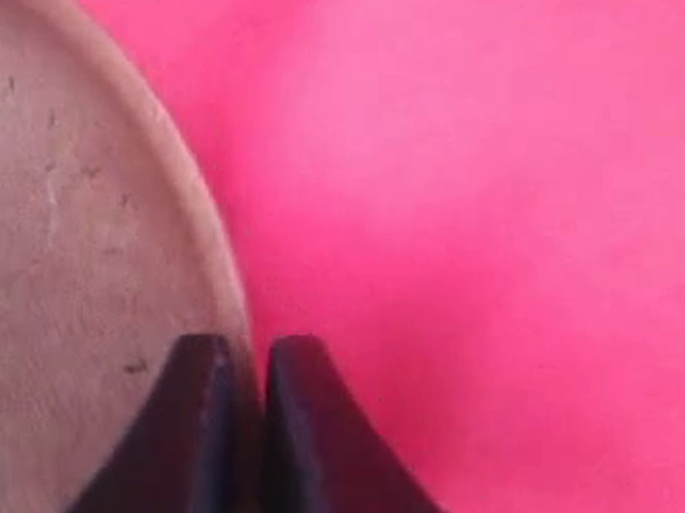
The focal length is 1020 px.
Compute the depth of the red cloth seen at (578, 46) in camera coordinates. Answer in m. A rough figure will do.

0.13 meters

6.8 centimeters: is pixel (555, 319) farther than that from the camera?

yes

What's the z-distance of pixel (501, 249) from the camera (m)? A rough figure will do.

0.13 meters

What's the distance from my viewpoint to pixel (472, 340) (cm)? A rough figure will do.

13 centimeters

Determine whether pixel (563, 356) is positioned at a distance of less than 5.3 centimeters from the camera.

no

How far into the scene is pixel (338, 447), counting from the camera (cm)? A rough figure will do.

9 centimeters

